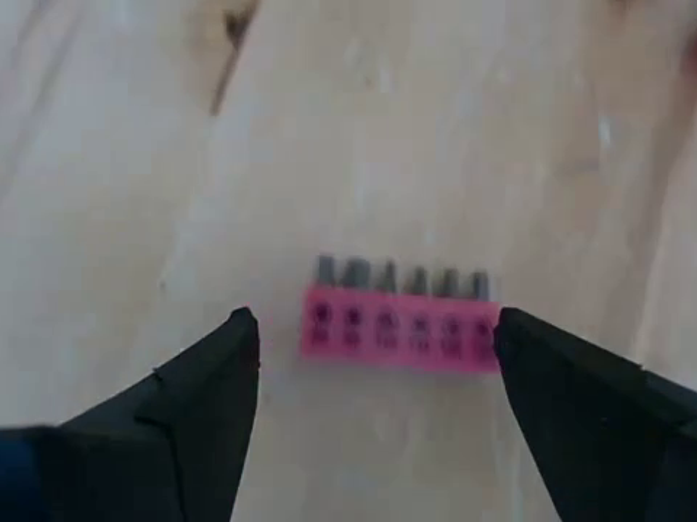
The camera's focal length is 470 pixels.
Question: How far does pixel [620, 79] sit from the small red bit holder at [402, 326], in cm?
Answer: I get 10.2 cm.

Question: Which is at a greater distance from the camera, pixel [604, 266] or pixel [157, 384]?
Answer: pixel [604, 266]

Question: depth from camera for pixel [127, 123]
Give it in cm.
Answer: Close to 12.7 cm.

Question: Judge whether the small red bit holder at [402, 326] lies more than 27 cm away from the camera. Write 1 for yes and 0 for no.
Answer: 0

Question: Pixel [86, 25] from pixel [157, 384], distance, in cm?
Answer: Just about 11.4 cm.

